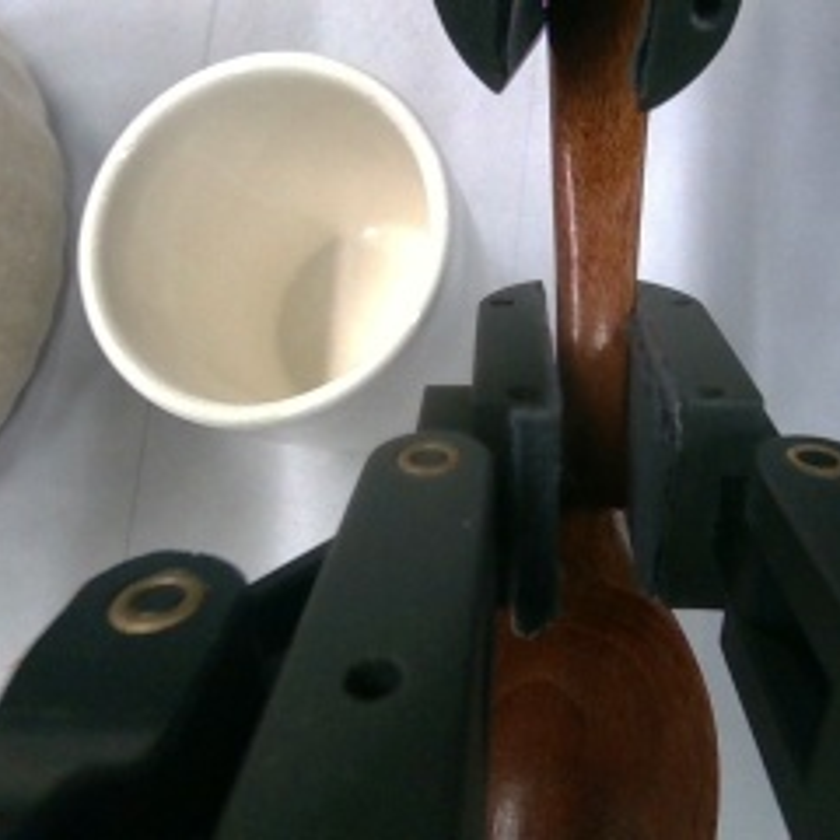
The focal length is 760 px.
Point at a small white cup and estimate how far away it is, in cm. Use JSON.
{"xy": [267, 218], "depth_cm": 16.3}
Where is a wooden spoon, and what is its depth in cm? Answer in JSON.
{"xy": [614, 761], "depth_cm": 10.0}
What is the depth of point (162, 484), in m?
0.19
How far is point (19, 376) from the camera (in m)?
0.18
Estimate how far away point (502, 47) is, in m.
0.08
